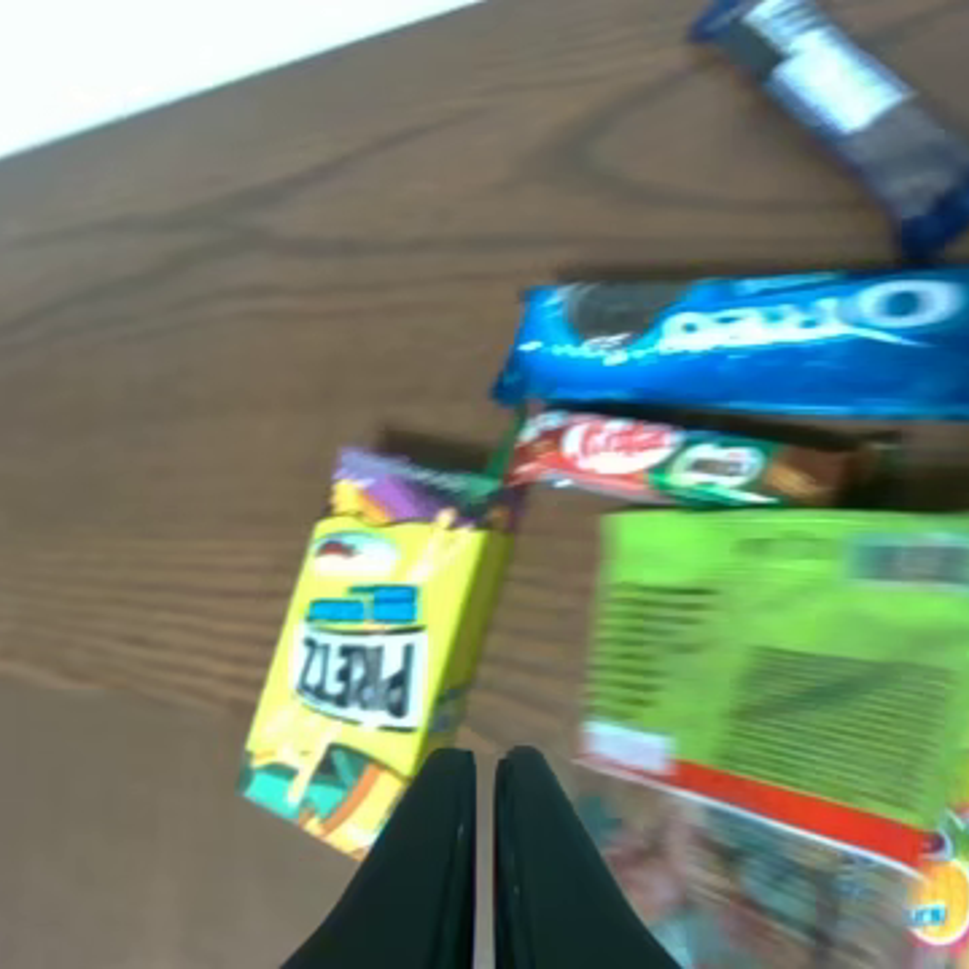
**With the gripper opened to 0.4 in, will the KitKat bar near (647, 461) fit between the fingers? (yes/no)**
No.

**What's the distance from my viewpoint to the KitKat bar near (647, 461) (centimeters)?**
About 30.7 cm.

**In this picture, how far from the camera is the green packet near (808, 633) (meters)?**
About 0.254 m.

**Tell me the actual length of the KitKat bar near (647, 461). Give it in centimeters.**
About 12.0 cm.

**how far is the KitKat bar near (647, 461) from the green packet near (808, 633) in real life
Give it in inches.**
About 3.3 in.

